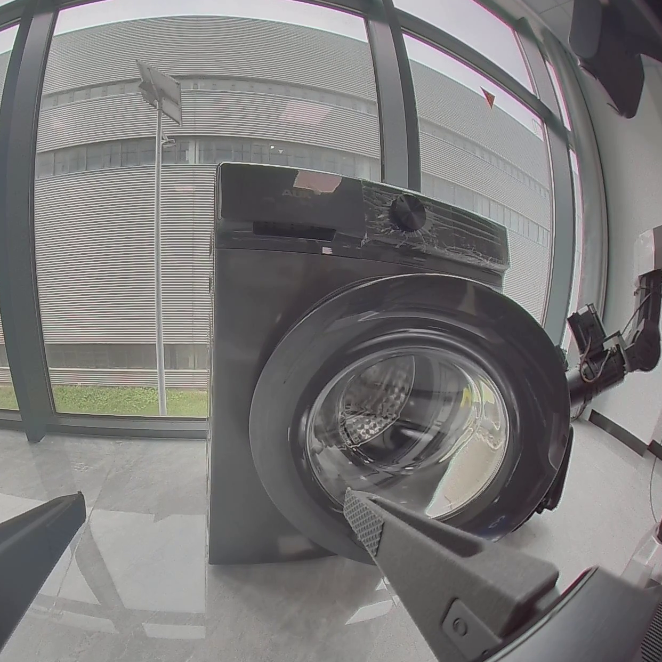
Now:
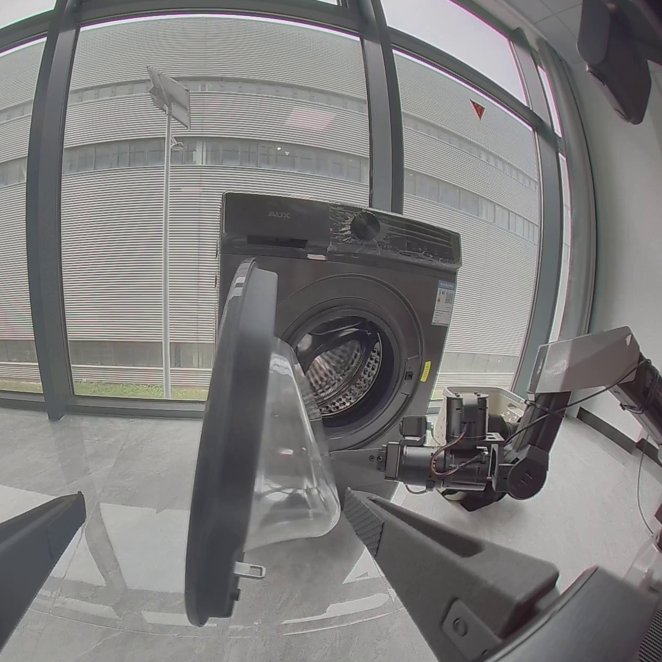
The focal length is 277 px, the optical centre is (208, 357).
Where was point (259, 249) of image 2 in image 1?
[266, 241]
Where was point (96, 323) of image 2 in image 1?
[79, 335]
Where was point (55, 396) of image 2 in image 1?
[34, 414]
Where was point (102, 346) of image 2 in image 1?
[86, 360]
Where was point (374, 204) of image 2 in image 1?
hidden
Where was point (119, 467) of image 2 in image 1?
[104, 501]
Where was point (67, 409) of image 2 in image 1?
[48, 429]
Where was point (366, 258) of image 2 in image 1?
[409, 255]
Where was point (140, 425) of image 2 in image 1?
[130, 448]
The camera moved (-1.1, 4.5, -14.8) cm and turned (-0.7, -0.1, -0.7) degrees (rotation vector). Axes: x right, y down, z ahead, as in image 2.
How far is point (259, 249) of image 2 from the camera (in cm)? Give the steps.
In image 1: (266, 241)
Lens distortion: too large to triangulate
Estimated depth ~ 50.9 cm
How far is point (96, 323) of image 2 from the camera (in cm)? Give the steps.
In image 1: (79, 335)
Lens distortion: too large to triangulate
Estimated depth ~ 122.7 cm
